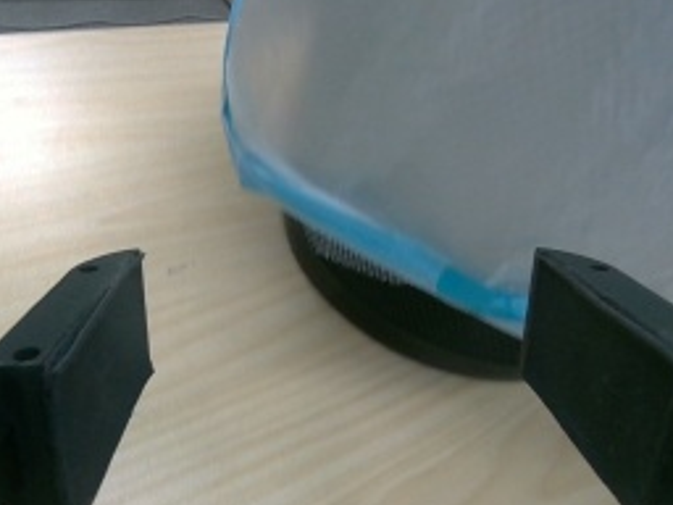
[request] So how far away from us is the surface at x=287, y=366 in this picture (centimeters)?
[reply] 24.0 centimeters.
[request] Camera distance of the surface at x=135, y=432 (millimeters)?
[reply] 204 millimeters.
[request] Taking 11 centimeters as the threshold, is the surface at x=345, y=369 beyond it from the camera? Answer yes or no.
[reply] Yes.
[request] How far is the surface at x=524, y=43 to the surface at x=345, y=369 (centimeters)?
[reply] 15.7 centimeters.
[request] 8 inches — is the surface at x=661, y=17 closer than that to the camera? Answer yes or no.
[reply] Yes.
